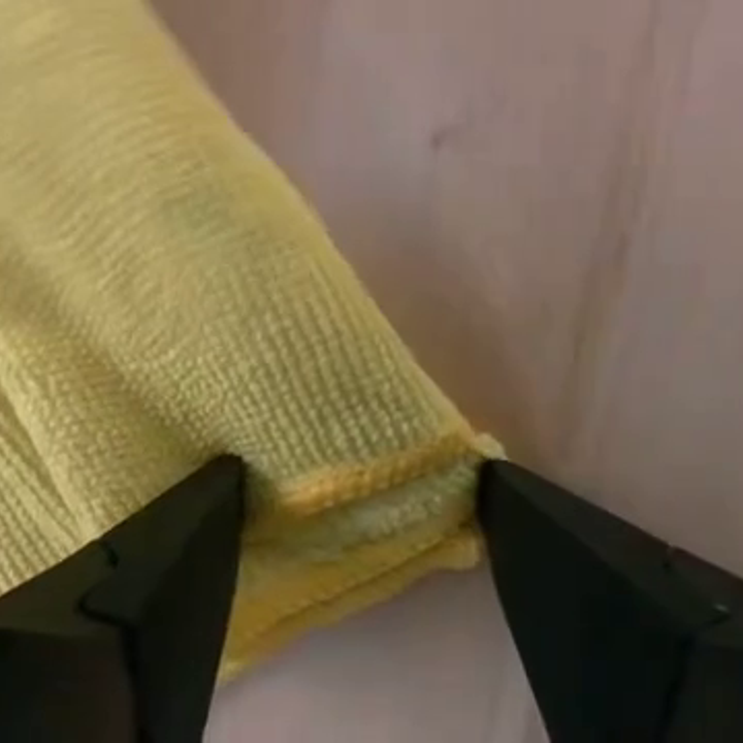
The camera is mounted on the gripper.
> Straight-line distance, gripper fingertips to the yellow towel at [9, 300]?
Looks like 6.8 centimetres.
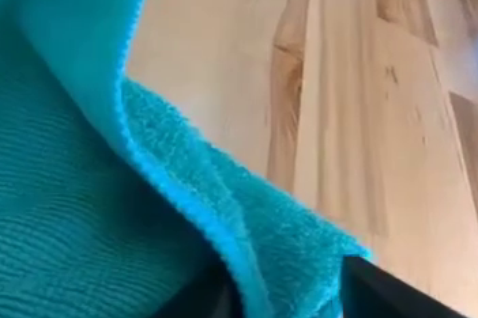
> Straight-line distance, gripper fingertips to the teal towel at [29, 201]?
Looks like 6.6 centimetres.
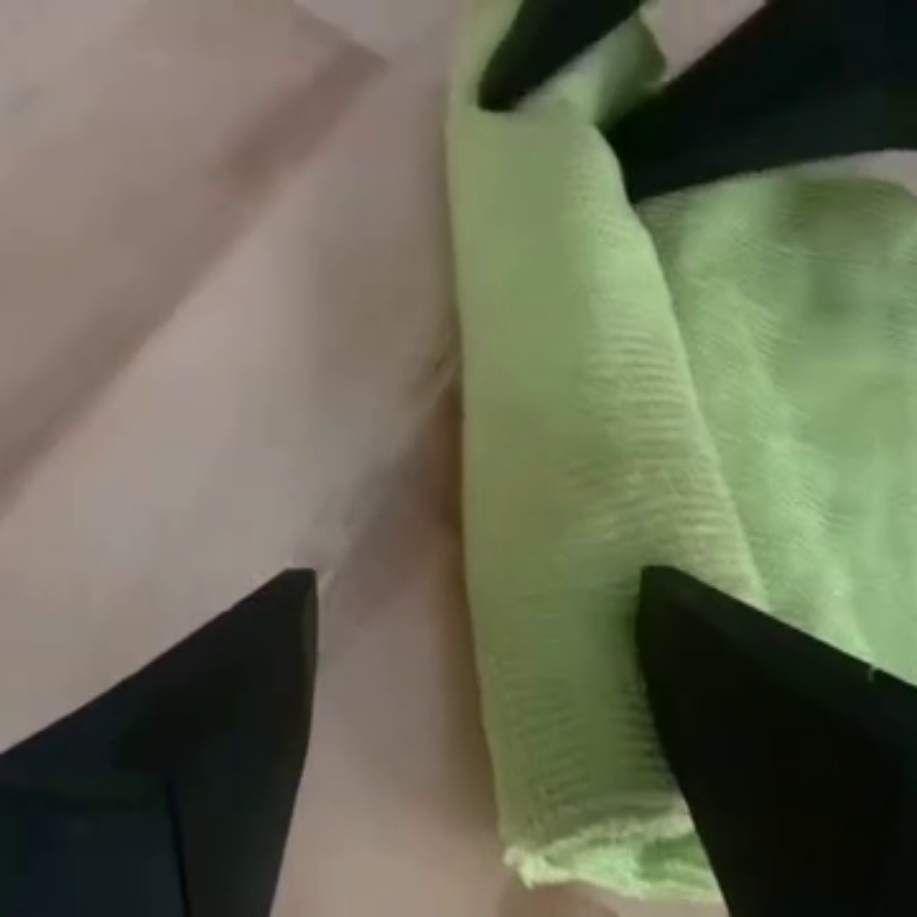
> Straight-line distance, gripper fingertips to the large green towel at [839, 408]?
Looks like 9.1 centimetres.
